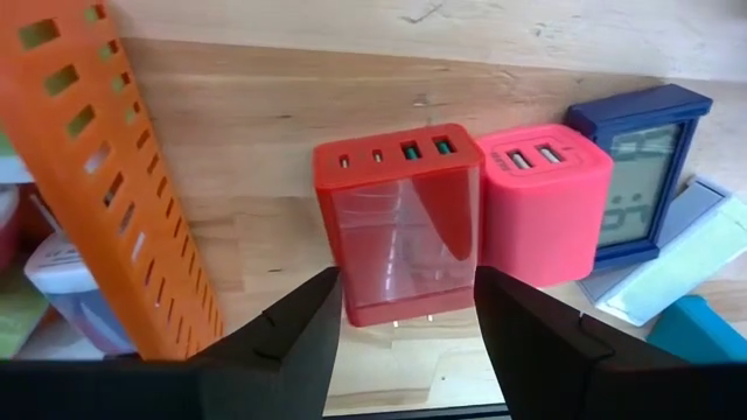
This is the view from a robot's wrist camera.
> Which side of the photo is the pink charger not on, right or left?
left
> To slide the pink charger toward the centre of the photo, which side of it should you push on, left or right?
right
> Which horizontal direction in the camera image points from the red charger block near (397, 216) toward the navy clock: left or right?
right
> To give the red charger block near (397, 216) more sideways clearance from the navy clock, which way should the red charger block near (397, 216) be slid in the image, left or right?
left
